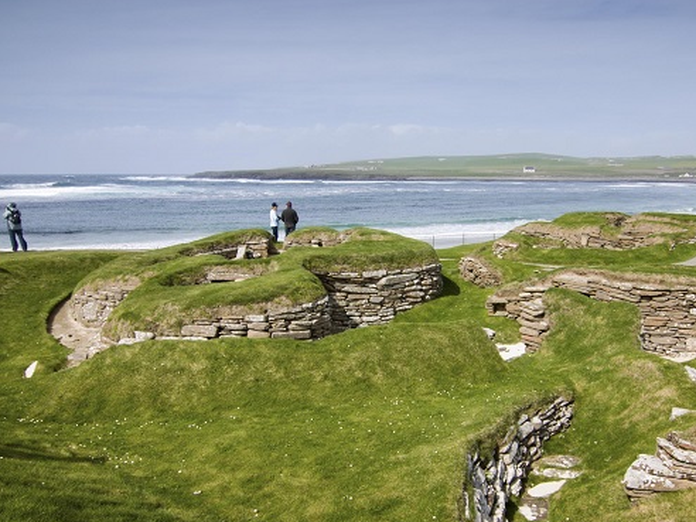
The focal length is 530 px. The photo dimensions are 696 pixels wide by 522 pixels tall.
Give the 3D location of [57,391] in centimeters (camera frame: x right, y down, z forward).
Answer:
(-766, 346, 1474)

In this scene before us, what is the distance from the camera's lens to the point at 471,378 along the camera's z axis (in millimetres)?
15013

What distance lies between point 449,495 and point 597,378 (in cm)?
680

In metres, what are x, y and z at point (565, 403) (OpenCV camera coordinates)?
(5.63, 3.70, 13.25)

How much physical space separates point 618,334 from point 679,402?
12.8 ft

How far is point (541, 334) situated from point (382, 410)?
7598 millimetres

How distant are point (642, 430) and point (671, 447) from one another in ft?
6.74

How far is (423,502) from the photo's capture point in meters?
9.09

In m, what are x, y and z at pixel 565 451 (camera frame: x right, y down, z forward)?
(5.24, 4.61, 12.33)

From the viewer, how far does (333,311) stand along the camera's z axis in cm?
2194

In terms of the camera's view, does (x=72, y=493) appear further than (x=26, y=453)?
No

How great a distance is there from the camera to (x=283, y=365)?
1502cm

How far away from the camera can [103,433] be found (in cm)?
1295

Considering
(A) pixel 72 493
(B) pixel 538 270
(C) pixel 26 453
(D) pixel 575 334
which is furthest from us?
(B) pixel 538 270

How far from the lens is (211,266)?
2256 centimetres

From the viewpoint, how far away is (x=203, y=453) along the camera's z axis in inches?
462

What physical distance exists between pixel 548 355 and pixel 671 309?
481cm

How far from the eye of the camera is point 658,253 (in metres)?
24.6

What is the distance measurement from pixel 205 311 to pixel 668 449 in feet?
43.1

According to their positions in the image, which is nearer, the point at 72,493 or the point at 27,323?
the point at 72,493

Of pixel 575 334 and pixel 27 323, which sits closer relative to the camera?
pixel 575 334

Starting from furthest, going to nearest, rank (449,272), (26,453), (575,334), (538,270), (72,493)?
1. (449,272)
2. (538,270)
3. (575,334)
4. (26,453)
5. (72,493)

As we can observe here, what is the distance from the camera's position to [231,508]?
969 cm
